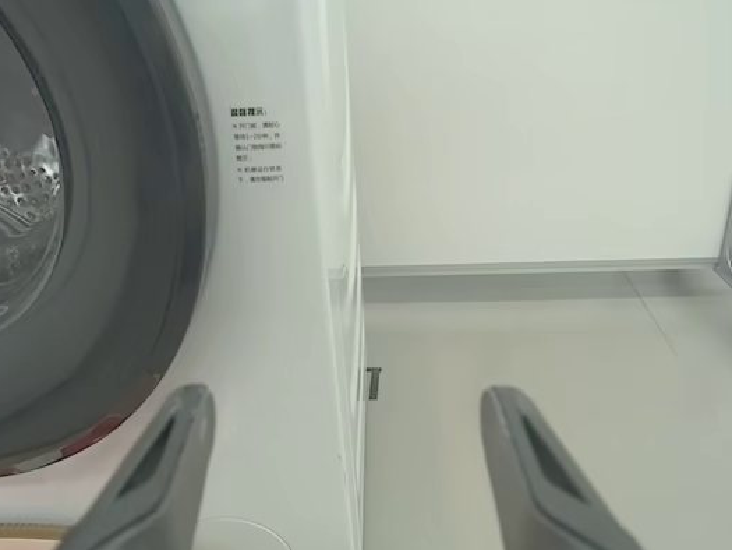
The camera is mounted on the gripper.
Estimate how far from the lens point [561, 224] is.
Answer:
112.1 cm
Estimate how far from the lens point [379, 235] is.
Answer:
113.7 cm
Estimate how far from the lens point [683, 236] is.
Answer:
112.4 cm
Estimate how far from the lens point [460, 124] is.
Answer:
107.0 cm
Estimate how far from the lens point [729, 203] is.
Answer:
110.3 cm
Estimate how far from the lens point [202, 94] is.
Answer:
41.6 cm
